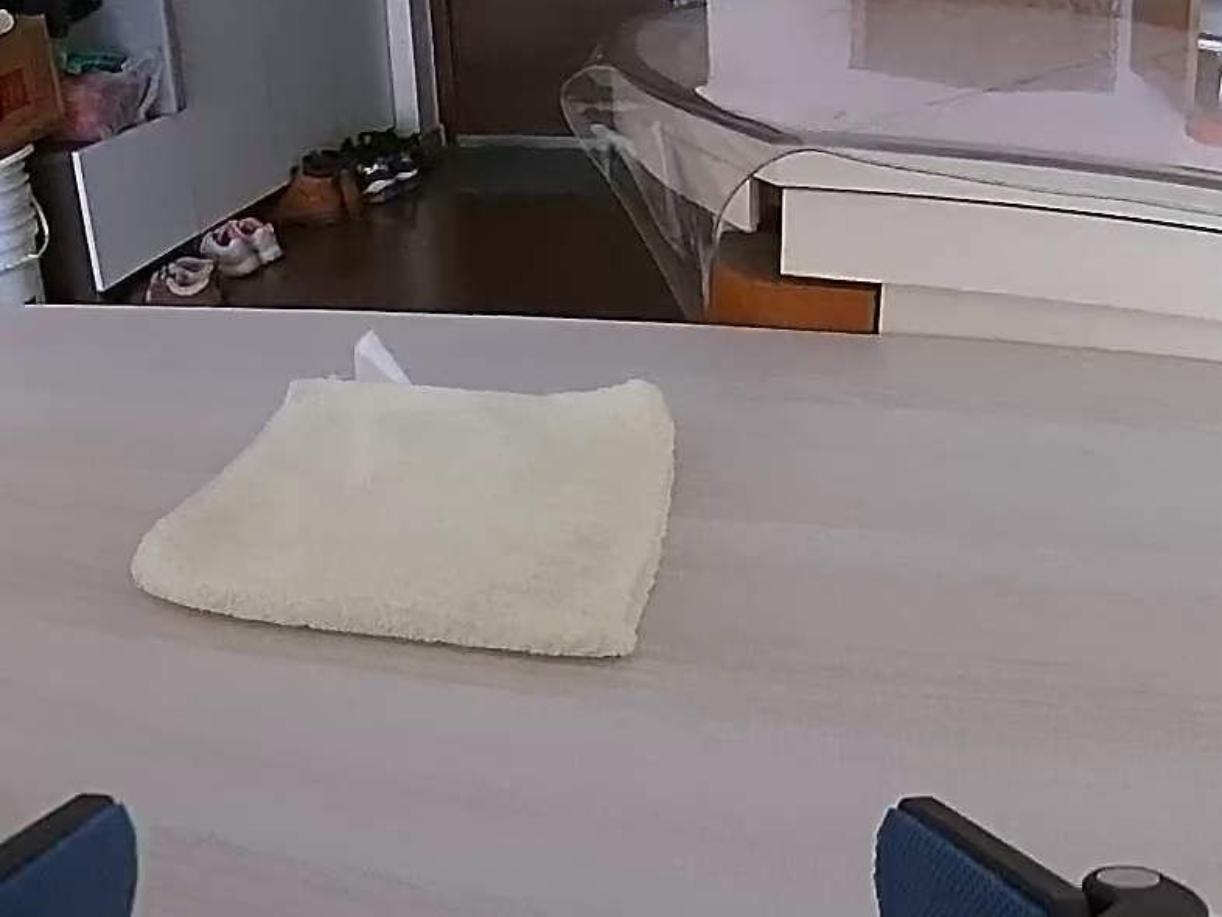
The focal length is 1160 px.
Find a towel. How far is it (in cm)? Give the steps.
Location: (501, 521)
Edges: (188, 499), (665, 521)
Size in the image = sqrt((665 - 188)^2 + (521 - 499)^2) = 478 px
Physical size: about 15.4 cm
Depth = focal length * physical size / size in the image = 1160 * 15.4 / 478 = 37.4 cm
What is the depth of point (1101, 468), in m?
0.380
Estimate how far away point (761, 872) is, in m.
0.239
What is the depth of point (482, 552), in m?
0.350
